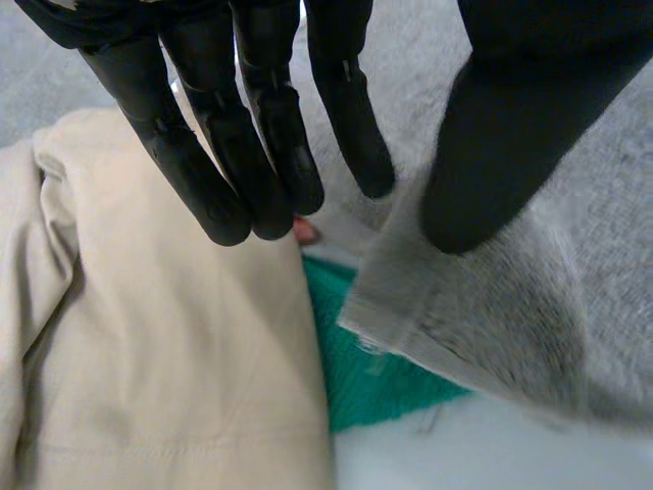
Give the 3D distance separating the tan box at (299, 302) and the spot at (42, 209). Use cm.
I don't see the tan box anywhere in the frame.
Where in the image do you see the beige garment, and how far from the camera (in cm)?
(154, 356), 18.4 cm
